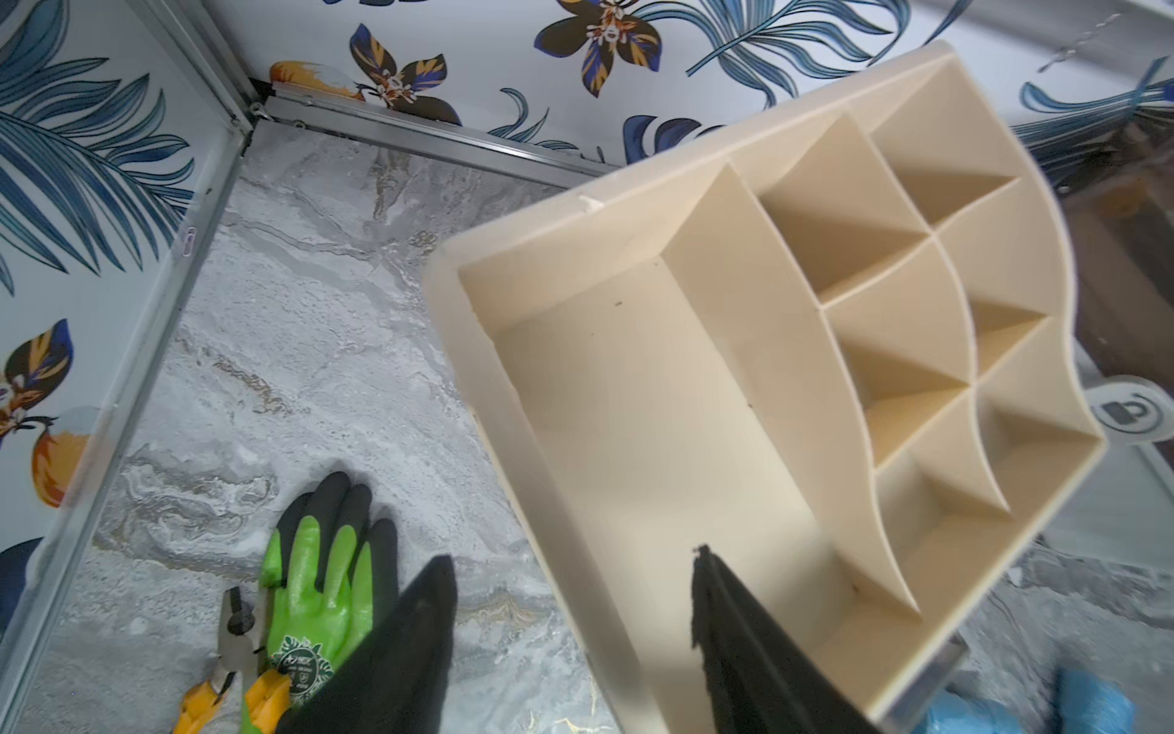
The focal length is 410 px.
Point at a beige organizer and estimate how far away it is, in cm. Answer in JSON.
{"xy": [756, 342], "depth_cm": 14.4}
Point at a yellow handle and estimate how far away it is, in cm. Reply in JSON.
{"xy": [202, 701], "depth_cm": 26.5}
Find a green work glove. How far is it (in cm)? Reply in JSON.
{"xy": [328, 567], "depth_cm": 29.5}
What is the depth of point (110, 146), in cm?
31.5
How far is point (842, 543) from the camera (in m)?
0.146
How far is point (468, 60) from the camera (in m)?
0.385
